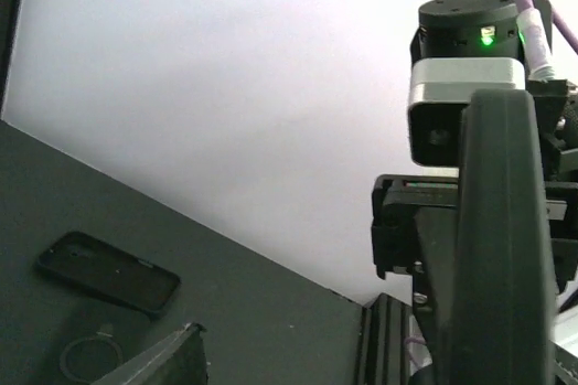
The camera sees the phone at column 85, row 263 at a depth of 51cm.
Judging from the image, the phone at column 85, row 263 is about 15cm long.
